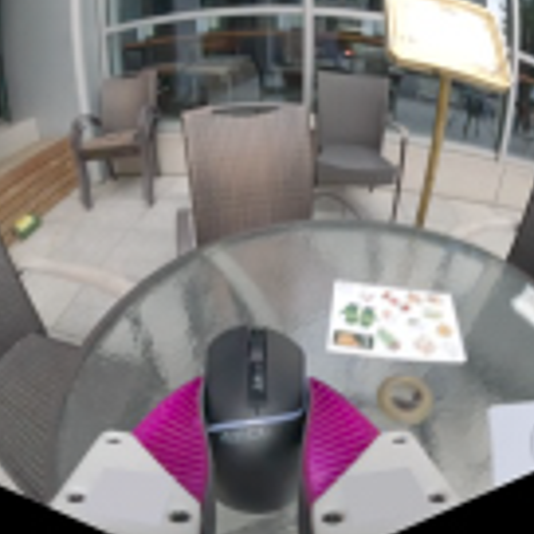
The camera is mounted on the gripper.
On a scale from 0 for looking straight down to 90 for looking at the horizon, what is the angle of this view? Around 52 deg
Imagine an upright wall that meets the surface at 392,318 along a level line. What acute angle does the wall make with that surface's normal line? Around 1 deg
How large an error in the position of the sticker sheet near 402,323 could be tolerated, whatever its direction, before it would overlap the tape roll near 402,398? Around 0.04 m
